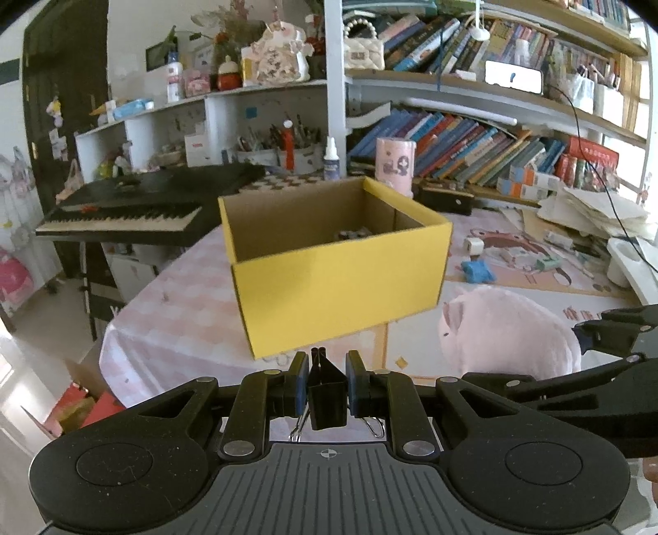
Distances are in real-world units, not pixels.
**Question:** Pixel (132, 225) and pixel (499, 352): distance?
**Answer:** Around 80 cm.

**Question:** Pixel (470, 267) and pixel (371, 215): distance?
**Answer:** Around 18 cm.

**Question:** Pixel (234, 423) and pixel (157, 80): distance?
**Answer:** Around 144 cm.

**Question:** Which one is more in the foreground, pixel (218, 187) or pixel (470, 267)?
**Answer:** Pixel (470, 267).

